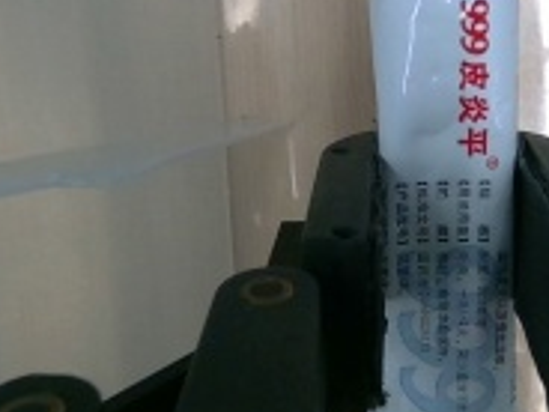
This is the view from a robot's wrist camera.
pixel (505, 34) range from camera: 0.086 meters
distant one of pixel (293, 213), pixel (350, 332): pixel (293, 213)
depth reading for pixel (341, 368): 0.081 meters
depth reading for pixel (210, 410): 0.058 meters
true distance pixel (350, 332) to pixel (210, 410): 0.026 meters
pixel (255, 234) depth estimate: 0.161 meters
